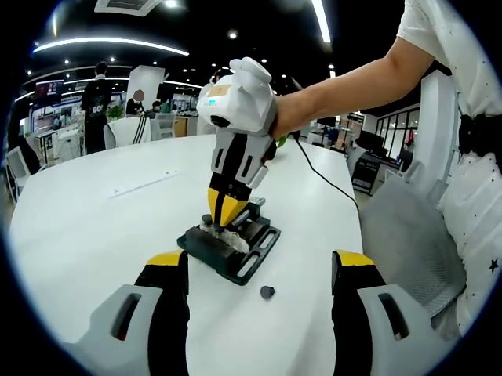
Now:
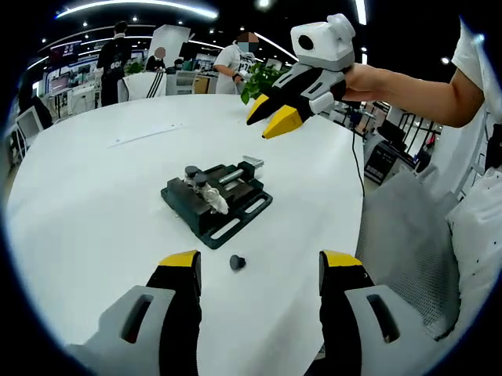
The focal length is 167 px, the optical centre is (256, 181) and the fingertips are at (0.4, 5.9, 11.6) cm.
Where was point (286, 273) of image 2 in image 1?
[310, 293]
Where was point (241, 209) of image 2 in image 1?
[256, 245]
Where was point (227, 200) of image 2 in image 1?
[246, 241]
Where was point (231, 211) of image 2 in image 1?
[250, 249]
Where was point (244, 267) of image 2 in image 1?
[274, 295]
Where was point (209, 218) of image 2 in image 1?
[234, 260]
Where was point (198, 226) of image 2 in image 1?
[226, 268]
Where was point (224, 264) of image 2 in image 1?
[256, 295]
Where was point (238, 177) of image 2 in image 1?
[246, 218]
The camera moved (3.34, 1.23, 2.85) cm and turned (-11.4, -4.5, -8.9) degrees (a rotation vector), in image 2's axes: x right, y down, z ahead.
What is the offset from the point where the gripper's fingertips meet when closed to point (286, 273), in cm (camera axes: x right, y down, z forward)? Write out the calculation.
Same point in image 1: (310, 293)
Lens distortion: too large to triangulate
Depth ≈ 19.2 cm
Right of the camera ≈ 3.9 cm
Down from the camera ≈ 12.1 cm
Offset = (right, down, depth) - fingertips = (3.9, 12.1, 19.2) - (0.4, 5.9, 11.6) = (3.5, 6.2, 7.6) cm
Between the fingers? no
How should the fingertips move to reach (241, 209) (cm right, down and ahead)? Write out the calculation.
Same point in image 1: (256, 245)
Lens distortion: small
With the camera's turn undone = (256, 245) rotated by (11.4, 4.5, 8.9) degrees = (262, 210)
Shift in x = 262 - 241 = 21 px
Pixels from centre = 262 - 256 = 6 px
Depth = (focal length * move right - pixels from centre * move ahead) / shift = (167 * 3.34 - 6 * 2.85) / 21 = (557.78 - 17.1) / 21 = 540.68 / 21 = 25.7 cm
Right of the camera = (x - centre x) * depth / focal length = (241 - 256) * 25.7 / 167 = -2.3 cm
Down from the camera = (y - centre y) * depth / focal length = (209 - 181) * 25.7 / 167 = 4.3 cm
Offset = (right, down, depth) - fingertips = (-2.3, 4.3, 25.7) - (0.4, 5.9, 11.6) = (-2.7, -1.6, 14.1) cm
Between the fingers? no
